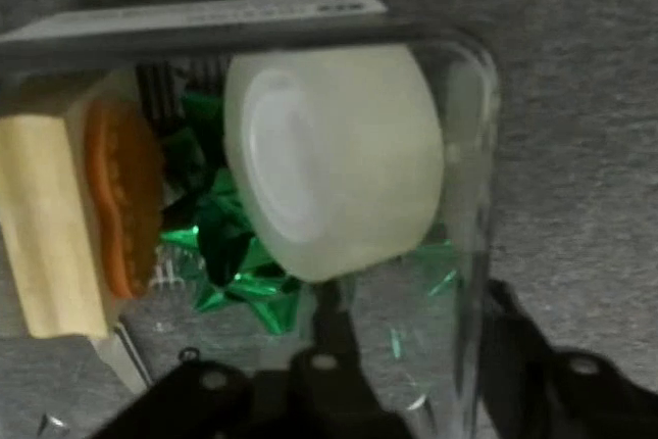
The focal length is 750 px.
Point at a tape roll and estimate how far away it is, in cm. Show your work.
Location: (362, 161)
Edge pixels: (327, 49), (342, 274)
Span in the image = sqrt((342 - 327)^2 + (274 - 49)^2) = 225 px
Real span ≈ 4.5 cm
Depth = focal length * real span / span in the image = 750 * 4.5 / 225 = 15.0 cm
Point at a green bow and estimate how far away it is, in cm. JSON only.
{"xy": [259, 294], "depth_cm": 20.4}
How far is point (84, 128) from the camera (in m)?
0.151
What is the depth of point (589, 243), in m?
0.217
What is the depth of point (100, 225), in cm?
15.9
